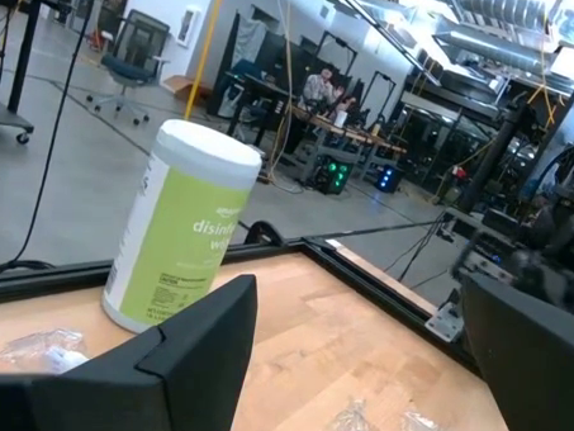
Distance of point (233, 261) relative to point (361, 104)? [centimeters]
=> about 513.7 centimeters
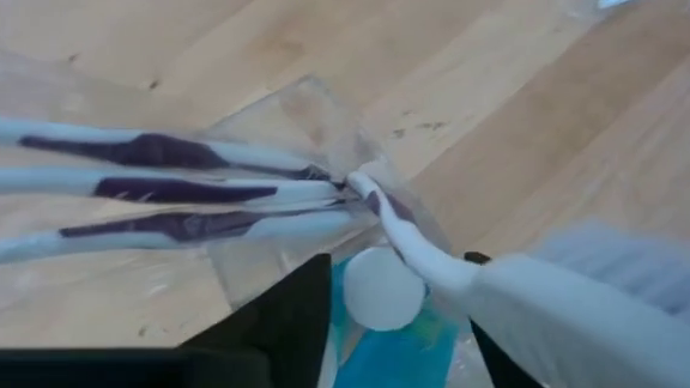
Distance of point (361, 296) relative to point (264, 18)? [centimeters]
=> about 18.5 centimeters
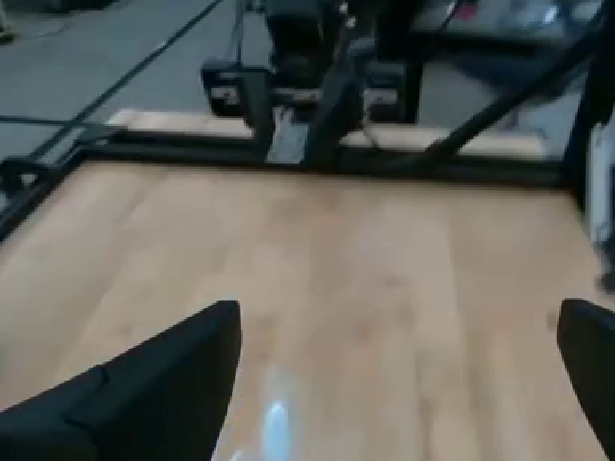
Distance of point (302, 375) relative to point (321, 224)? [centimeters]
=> about 23.6 centimeters
